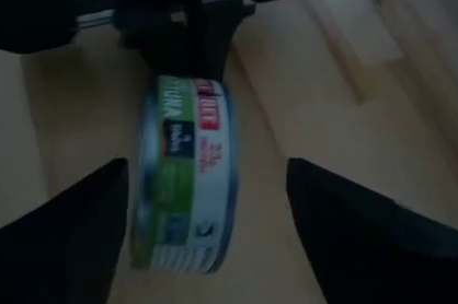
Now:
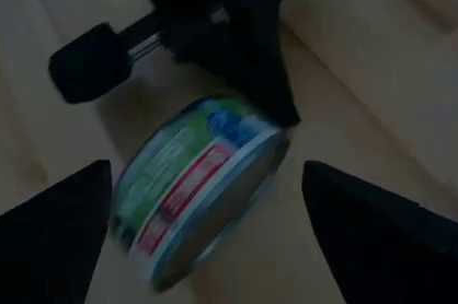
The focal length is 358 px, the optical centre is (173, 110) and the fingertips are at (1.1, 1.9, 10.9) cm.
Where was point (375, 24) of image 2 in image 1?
[307, 75]
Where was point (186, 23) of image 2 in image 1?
[144, 11]
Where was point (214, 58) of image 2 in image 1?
[161, 53]
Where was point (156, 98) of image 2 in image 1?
[88, 76]
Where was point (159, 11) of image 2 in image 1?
out of view
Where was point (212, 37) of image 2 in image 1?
[164, 34]
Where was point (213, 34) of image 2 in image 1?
[166, 31]
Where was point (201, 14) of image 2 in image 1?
[162, 7]
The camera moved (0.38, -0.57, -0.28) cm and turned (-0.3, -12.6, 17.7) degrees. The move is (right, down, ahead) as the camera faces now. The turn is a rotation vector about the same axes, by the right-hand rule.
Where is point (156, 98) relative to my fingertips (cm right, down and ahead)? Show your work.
Match in image 1: (88, 76)
Lens distortion: small
With the camera's turn undone = (88, 76) rotated by (0.3, 12.6, -17.7) degrees = (161, 90)
Parallax in y = 90 - 98 = -8 px, too small to triangulate
Estimated depth: about 23.1 cm
Right of the camera = (x - centre x) * depth / focal length = (156 - 173) * 23.1 / 358 = -1.1 cm
Down from the camera = (y - centre y) * depth / focal length = (98 - 110) * 23.1 / 358 = -0.8 cm
Offset = (right, down, depth) - fingertips = (-1.1, -0.8, 23.1) - (1.1, 1.9, 10.9) = (-2.2, -2.7, 12.2) cm
Would closing now pinch that exact spot? no
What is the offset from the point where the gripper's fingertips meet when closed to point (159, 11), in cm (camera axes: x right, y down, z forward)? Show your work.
Match in image 1: out of view, so can't triangulate
Estimated depth: about 18.6 cm
Right of the camera = (x - centre x) * depth / focal length = (159 - 173) * 18.6 / 358 = -0.7 cm
Down from the camera = (y - centre y) * depth / focal length = (11 - 110) * 18.6 / 358 = -5.1 cm
Offset = (right, down, depth) - fingertips = (-0.7, -5.1, 18.6) - (1.1, 1.9, 10.9) = (-1.8, -7.0, 7.7) cm
Would closing now pinch that exact spot? no
